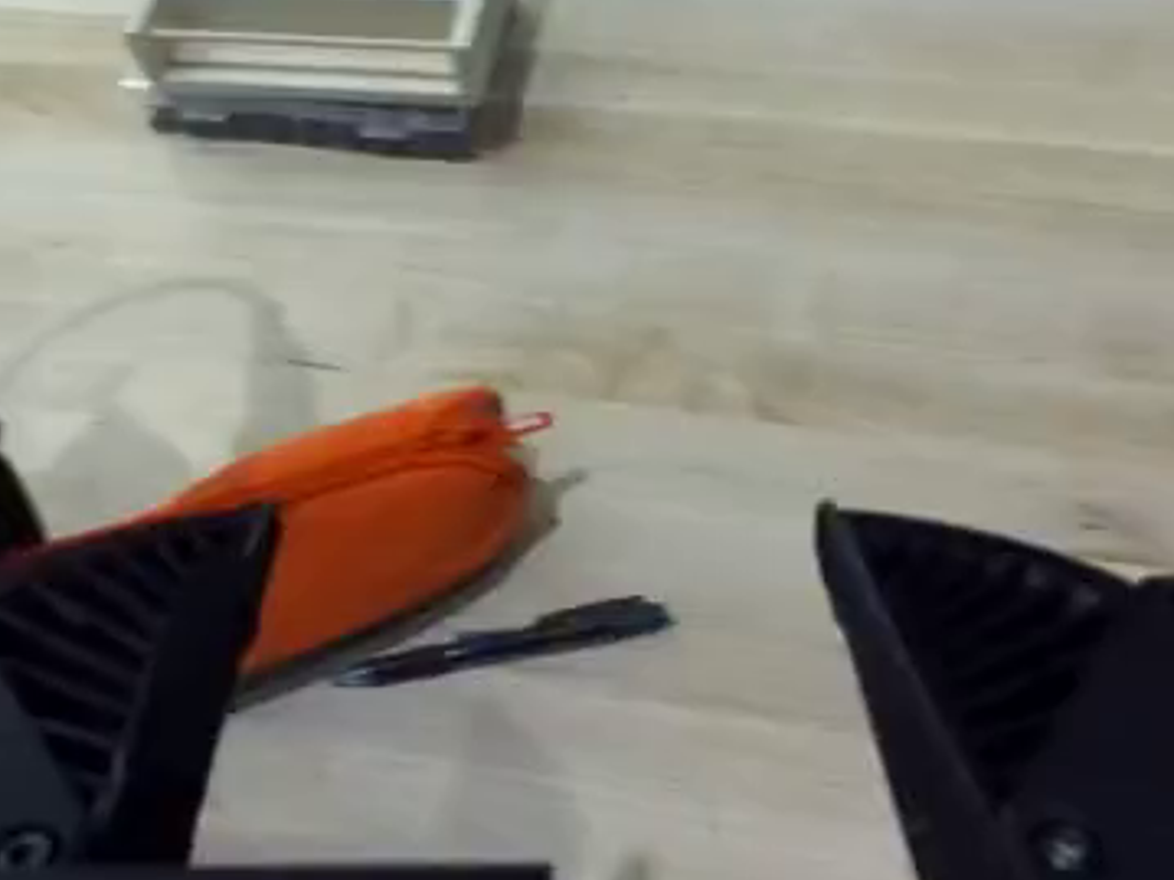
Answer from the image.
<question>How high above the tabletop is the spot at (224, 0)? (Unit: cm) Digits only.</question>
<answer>7.2</answer>
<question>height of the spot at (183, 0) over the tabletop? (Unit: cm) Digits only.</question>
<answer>7.2</answer>
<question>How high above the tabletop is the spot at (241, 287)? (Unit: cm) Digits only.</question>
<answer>0.0</answer>
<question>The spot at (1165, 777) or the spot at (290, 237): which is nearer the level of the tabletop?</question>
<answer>spot at (290, 237)</answer>
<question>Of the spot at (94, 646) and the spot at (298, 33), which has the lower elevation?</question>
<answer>spot at (298, 33)</answer>
